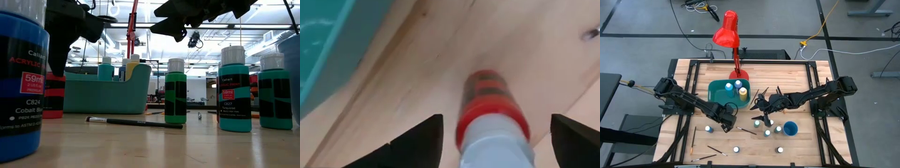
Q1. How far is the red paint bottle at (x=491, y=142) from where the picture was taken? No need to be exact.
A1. 78mm

